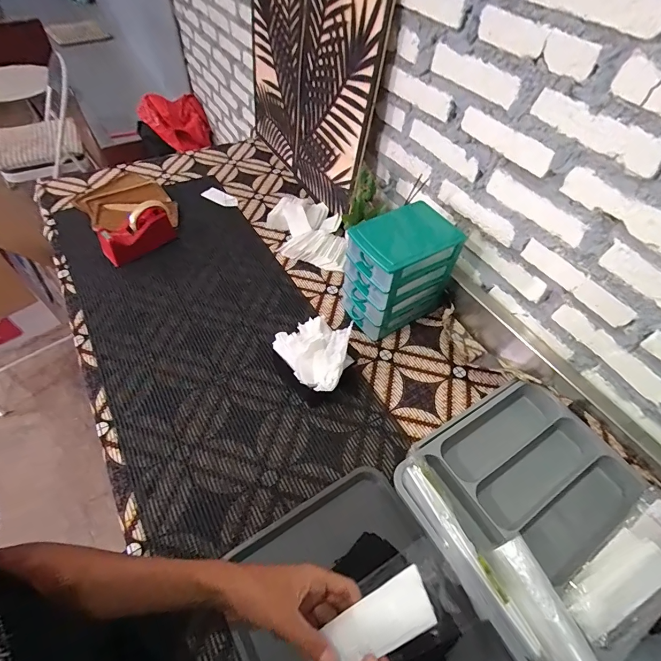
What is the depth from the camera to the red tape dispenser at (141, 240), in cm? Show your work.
Edges: (103, 252), (170, 220)
Actual span parallel to the image plane ≈ 18.0 cm
Span in pixels = √((170 − 103)² + (252 − 220)²) = 74 px
Focal length ≈ 370 px
Depth = focal length × actual span ÷ span in pixels = 370 × 18.0 ÷ 74 = 90.0 cm
